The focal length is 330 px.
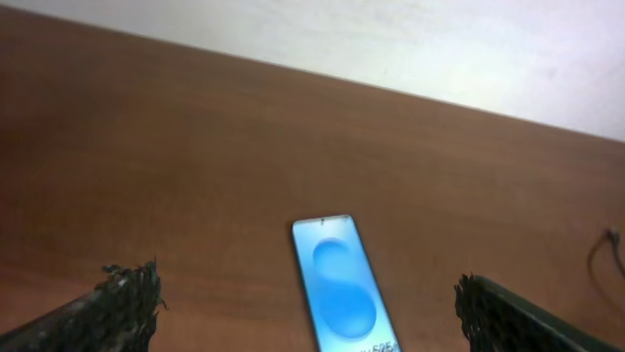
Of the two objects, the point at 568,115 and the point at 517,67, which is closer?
the point at 517,67

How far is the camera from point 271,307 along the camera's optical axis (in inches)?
12.11

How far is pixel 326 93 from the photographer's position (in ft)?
1.788

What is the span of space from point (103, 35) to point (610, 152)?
920mm

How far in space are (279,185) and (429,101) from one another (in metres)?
0.347

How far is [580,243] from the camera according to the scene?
0.436 metres

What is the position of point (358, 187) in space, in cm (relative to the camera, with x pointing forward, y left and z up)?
(42.6, -6.0, -1.4)

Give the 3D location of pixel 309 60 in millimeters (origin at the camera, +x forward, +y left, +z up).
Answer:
(557, 4, 197)

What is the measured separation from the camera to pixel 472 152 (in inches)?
20.36

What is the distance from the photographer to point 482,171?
1.617 ft

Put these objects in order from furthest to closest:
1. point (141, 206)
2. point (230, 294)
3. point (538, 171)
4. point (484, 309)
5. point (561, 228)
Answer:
point (538, 171) > point (561, 228) > point (141, 206) > point (230, 294) > point (484, 309)

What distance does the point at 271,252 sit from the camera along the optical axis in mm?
344

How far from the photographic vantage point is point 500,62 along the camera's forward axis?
532 millimetres

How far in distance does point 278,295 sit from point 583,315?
0.348m

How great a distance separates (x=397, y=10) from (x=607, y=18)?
1.004 ft

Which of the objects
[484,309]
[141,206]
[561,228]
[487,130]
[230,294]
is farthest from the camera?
[487,130]

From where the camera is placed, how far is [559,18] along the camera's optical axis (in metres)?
0.474

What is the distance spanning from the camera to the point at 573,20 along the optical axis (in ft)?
1.557

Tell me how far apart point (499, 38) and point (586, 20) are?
0.117 metres

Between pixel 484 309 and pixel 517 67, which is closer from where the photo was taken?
pixel 484 309

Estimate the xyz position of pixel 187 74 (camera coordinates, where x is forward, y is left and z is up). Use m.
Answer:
(0.508, 0.195, 0.158)

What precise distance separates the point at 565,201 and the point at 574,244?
0.081 m
